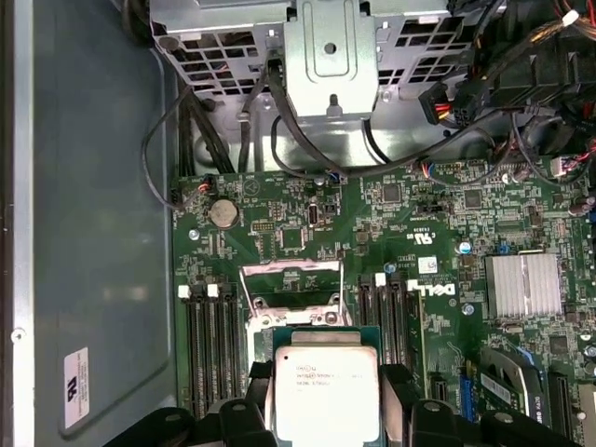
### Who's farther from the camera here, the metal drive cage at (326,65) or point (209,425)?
That's the metal drive cage at (326,65).

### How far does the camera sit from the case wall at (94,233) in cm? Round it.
It's 18 cm away.

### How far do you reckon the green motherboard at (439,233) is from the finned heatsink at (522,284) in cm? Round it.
Estimated: 6 cm.

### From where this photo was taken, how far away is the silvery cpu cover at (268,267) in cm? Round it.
Its depth is about 22 cm.

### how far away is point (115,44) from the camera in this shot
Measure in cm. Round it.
21 cm, roughly.

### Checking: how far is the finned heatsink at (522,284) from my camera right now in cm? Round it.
25 cm.

